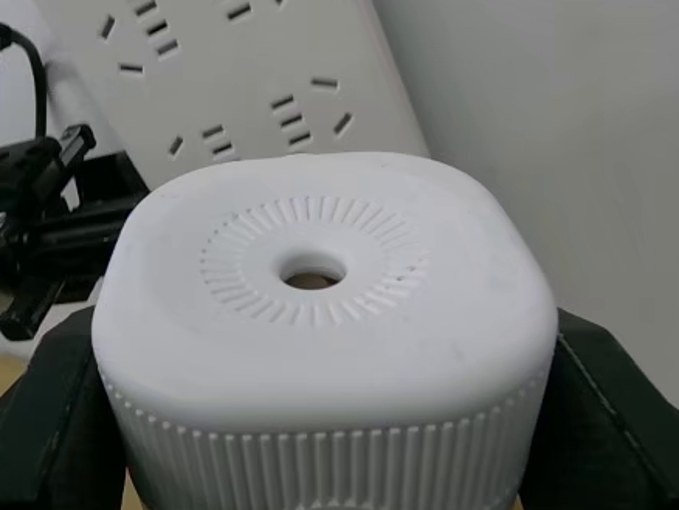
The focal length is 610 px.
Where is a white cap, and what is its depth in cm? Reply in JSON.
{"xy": [327, 441], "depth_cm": 6.2}
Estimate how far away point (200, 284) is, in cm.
7.7
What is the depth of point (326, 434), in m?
0.061
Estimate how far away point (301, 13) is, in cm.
16.6
